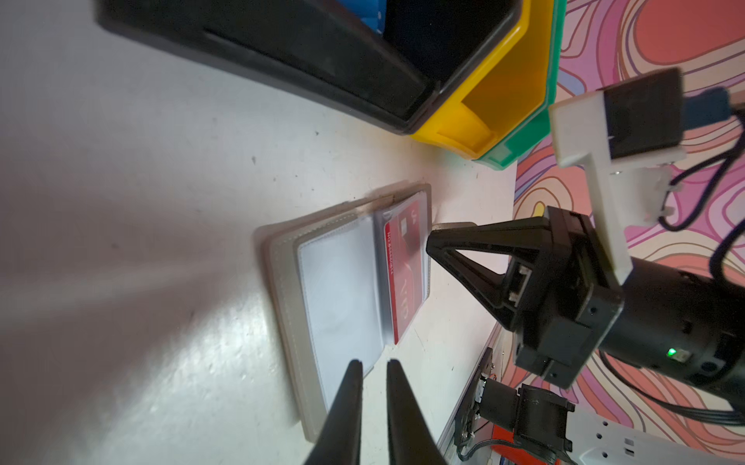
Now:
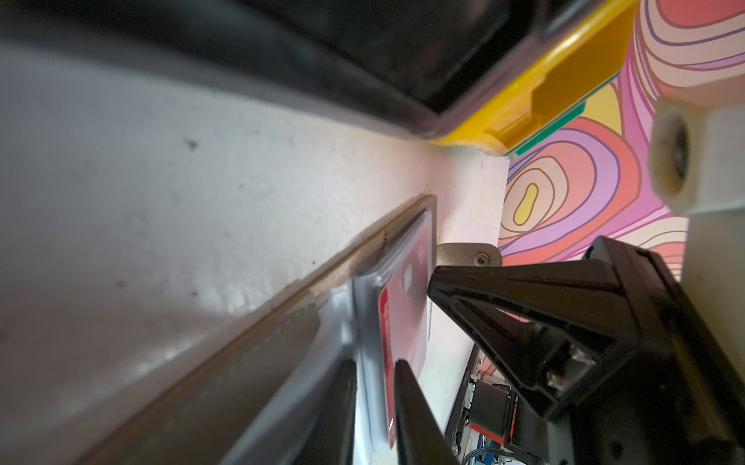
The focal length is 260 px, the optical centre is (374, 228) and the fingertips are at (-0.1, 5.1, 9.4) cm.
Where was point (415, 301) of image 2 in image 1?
[409, 245]
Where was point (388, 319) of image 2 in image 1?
[390, 243]
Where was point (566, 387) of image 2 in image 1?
[519, 298]
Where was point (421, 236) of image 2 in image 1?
[413, 202]
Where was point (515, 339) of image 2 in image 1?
[492, 283]
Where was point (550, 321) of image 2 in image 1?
[504, 249]
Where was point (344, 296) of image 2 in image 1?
[367, 221]
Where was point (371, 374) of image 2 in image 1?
[383, 273]
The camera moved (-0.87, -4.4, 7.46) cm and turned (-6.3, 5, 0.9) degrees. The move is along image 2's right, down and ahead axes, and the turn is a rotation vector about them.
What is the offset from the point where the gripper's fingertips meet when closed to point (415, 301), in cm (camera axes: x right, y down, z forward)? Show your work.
Same point in image 1: (409, 245)
Lens distortion: small
Corrected for the turn = (409, 245) rotated by (6.3, -5, -0.9) degrees = (386, 216)
Parallax in y = 216 − 301 = -85 px
Pixels from centre = 216 − 228 = -12 px
Depth = (focal length × move down − pixels from centre × move ahead) ÷ parallax = (260 × (-4.4) − (-12) × 7.46) ÷ (-85) = (-1144 − (-89.52)) ÷ (-85) = -1054.48 ÷ (-85) = 12.4 cm
Right of the camera ≈ 2.0 cm
Down from the camera ≈ 3.2 cm
Offset = (right, down, depth) − fingertips = (2.0, 3.2, 12.4) − (-0.1, 5.1, 9.4) = (2.1, -1.9, 3.0) cm
Between the fingers? no
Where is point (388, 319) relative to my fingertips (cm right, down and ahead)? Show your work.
Same point in image 1: (390, 243)
Lens distortion: small
Corrected for the turn = (390, 243) rotated by (6.3, -5, -0.9) degrees = (367, 214)
Parallax in y = 214 − 319 = -105 px
Pixels from centre = 214 − 228 = -14 px
Depth = (focal length × move down − pixels from centre × move ahead) ÷ parallax = (260 × (-4.4) − (-14) × 7.46) ÷ (-105) = (-1144 − (-104.44)) ÷ (-105) = -1039.56 ÷ (-105) = 9.9 cm
Right of the camera ≈ 0.5 cm
Down from the camera ≈ 3.2 cm
Offset = (right, down, depth) − fingertips = (0.5, 3.2, 9.9) − (-0.1, 5.1, 9.4) = (0.6, -1.9, 0.5) cm
Between the fingers? maybe
